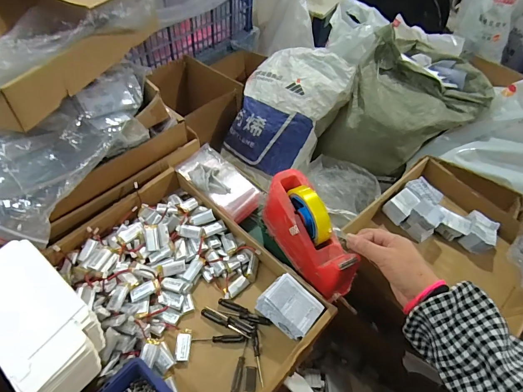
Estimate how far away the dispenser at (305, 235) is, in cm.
51.6
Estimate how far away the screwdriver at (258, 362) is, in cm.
45.7
